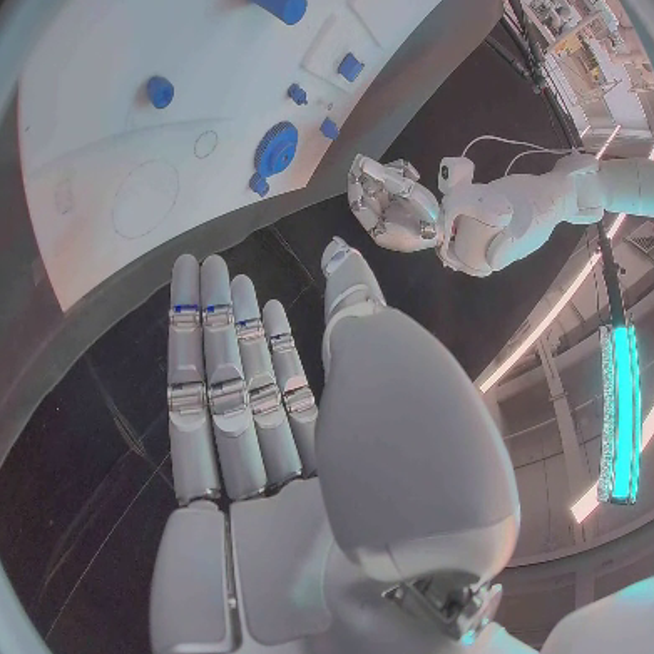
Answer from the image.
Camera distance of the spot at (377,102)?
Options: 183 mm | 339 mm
339 mm
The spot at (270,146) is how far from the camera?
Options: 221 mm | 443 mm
221 mm
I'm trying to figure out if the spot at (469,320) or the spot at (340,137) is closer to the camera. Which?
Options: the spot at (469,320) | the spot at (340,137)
the spot at (340,137)
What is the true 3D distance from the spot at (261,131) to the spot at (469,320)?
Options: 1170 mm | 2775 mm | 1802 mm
1170 mm
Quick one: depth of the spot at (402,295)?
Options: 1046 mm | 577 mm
1046 mm
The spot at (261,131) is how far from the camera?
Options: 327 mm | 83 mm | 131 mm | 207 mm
207 mm
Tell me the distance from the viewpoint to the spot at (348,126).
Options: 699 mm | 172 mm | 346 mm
346 mm
